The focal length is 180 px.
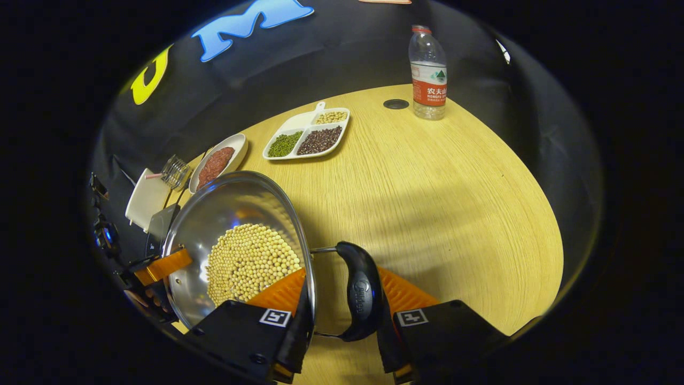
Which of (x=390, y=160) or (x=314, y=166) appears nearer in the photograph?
(x=390, y=160)

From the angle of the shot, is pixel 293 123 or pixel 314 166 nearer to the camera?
pixel 314 166

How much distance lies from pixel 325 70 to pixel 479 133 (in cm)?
40.6

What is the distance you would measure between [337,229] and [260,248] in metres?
0.104

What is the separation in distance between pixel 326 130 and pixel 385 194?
0.179 meters

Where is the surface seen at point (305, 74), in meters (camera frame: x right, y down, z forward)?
(-0.100, -0.372, 0.344)

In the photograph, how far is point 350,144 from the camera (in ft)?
0.858

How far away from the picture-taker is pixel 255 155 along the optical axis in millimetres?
329

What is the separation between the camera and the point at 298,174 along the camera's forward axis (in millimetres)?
252

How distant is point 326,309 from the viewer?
136 millimetres

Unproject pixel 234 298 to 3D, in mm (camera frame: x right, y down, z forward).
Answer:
(-142, 152, 152)

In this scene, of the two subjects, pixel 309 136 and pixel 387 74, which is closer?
pixel 309 136

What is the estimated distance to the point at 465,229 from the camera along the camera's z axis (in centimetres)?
14.4

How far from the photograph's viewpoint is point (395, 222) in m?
0.172

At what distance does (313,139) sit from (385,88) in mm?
300

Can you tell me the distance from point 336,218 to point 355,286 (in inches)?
4.19

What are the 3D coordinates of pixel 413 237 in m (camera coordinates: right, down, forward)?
(0.070, 0.046, 0.158)

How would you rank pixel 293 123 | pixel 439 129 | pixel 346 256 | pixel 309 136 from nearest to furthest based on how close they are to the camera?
1. pixel 346 256
2. pixel 439 129
3. pixel 309 136
4. pixel 293 123

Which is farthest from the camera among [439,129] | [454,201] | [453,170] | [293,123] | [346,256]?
[293,123]

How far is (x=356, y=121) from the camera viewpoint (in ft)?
0.984

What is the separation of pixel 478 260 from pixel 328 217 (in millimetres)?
176

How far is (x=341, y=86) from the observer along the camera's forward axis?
15.25 inches

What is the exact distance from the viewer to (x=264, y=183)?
16.1cm
